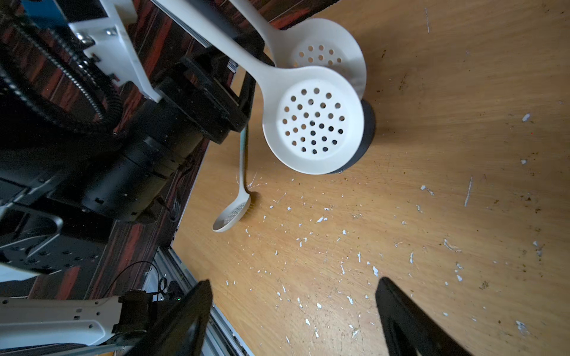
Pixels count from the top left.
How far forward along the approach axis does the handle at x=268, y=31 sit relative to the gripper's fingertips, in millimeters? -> 175
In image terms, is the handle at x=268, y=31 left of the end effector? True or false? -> true
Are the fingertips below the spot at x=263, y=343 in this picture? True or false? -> false
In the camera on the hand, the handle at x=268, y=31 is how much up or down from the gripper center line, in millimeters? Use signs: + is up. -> +120
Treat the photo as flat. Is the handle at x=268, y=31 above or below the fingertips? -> above
